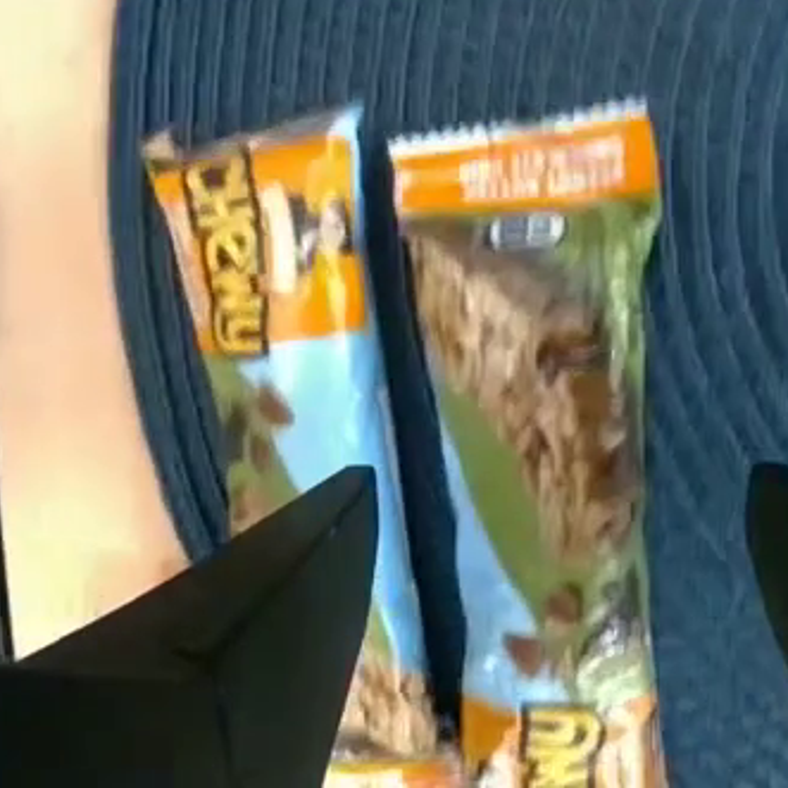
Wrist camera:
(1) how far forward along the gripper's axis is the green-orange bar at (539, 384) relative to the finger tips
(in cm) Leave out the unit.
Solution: 1.3
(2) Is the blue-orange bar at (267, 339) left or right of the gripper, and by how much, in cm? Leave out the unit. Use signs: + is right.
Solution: -4.7
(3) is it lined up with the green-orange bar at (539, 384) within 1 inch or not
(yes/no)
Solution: yes
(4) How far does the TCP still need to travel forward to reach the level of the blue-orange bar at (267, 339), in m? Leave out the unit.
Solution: 0.023
